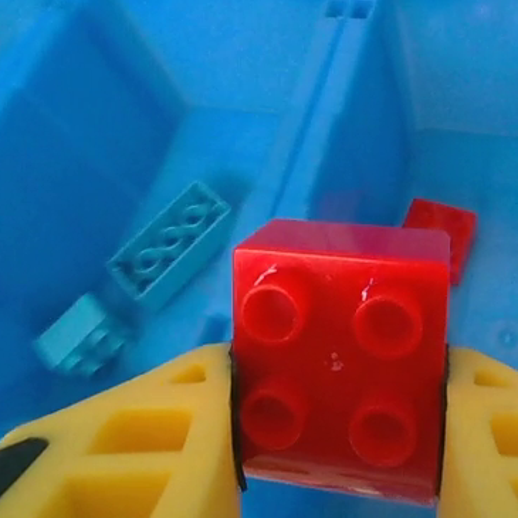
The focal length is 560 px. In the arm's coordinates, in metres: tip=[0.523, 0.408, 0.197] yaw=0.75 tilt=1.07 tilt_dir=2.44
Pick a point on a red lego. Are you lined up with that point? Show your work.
Red lego: at (338, 302)
Going straight down, the gripper lands at: (338, 381)
Gap right in the image ≈ 0.004 m
Gap up in the image ≈ 0.006 m
Image right, in the arm's axes = (cos(yaw), sin(yaw)) = (cos(0.75), sin(0.75)) = (0.732, 0.682)
Image up, in the arm's axes = (-sin(yaw), cos(yaw)) = (-0.682, 0.732)
Move = gap right × image right + gap up × image up = 0.004 × (0.732, 0.682) + 0.006 × (-0.682, 0.732) = (-0.001, 0.007) m
Target = tip + move = (0.523, 0.408) + (-0.001, 0.007) = (0.522, 0.415) m
Distance to move = √((-0.001)² + 0.007²) = 0.007 m
Lined up (within 0.02 m)? 0.007 < 0.02, so yes
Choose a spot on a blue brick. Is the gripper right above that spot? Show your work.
Blue brick: at (152, 267)
Going straight down, the gripper lands at: (338, 381)
Gap right in the image ≈ -0.125 m
Gap up in the image ≈ 0.095 m
Image right, in the arm's axes = (cos(yaw), sin(yaw)) = (cos(0.75), sin(0.75)) = (0.732, 0.682)
Image up, in the arm's axes = (-sin(yaw), cos(yaw)) = (-0.682, 0.732)
Move = gap right × image right + gap up × image up = -0.125 × (0.732, 0.682) + 0.095 × (-0.682, 0.732) = (-0.156, -0.016) m
Target = tip + move = (0.523, 0.408) + (-0.156, -0.016) = (0.367, 0.392) m
Distance to move = √((-0.156)² + (-0.016)²) = 0.157 m
Lined up (within 0.02 m)? 0.157 ≥ 0.02, so no
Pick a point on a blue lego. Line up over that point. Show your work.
Blue lego: at (85, 338)
Going straight down, the gripper lands at: (338, 381)
Gap right in the image ≈ -0.149 m
Gap up in the image ≈ 0.058 m
Image right, in the arm's axes = (cos(yaw), sin(yaw)) = (cos(0.75), sin(0.75)) = (0.732, 0.682)
Image up, in the arm's axes = (-sin(yaw), cos(yaw)) = (-0.682, 0.732)
Move = gap right × image right + gap up × image up = -0.149 × (0.732, 0.682) + 0.058 × (-0.682, 0.732) = (-0.149, -0.059) m
Target = tip + move = (0.523, 0.408) + (-0.149, -0.059) = (0.374, 0.349) m
Distance to move = √((-0.149)² + (-0.059)²) = 0.160 m
Lined up before the move (within 0.02 m)? 0.160 ≥ 0.02, so no
